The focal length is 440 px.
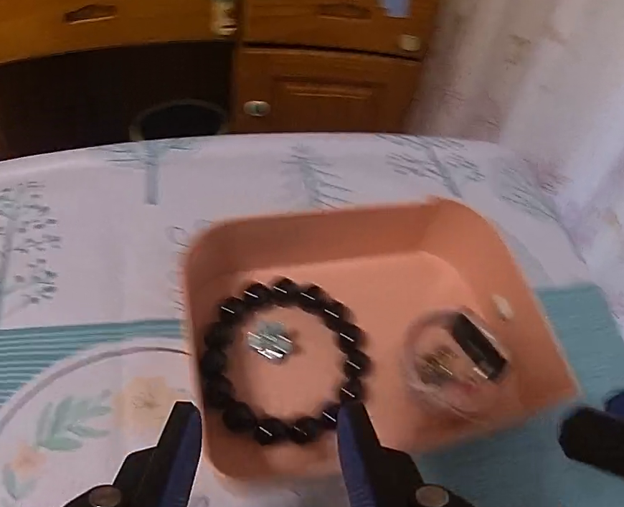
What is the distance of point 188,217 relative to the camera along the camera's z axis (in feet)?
0.90

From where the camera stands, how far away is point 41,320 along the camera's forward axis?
21.3 centimetres

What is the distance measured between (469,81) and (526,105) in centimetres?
17.0

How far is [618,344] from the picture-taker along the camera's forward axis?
0.27 metres

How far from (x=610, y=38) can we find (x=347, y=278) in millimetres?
430

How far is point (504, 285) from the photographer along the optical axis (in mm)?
236

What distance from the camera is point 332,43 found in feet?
2.34

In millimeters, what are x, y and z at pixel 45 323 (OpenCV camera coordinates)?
(-148, 37, 212)

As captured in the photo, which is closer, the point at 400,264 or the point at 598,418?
the point at 598,418

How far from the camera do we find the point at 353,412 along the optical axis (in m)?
0.11

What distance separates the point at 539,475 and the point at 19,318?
309 mm

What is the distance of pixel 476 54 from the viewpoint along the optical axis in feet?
2.03

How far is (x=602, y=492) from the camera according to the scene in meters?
0.20

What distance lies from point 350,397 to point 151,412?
9.8 centimetres

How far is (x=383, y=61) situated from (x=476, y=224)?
0.61 m

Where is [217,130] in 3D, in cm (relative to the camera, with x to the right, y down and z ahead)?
(-22.3, -30.2, 102.6)

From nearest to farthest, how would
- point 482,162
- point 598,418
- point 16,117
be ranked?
point 598,418 → point 482,162 → point 16,117

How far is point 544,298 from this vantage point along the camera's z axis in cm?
28.0

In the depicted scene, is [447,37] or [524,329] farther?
[447,37]

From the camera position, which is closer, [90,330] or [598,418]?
[598,418]

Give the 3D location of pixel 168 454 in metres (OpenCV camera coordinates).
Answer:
(-0.031, 0.044, 0.087)

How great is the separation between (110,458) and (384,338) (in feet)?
0.51

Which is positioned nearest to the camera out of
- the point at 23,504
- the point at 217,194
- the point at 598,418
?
the point at 598,418
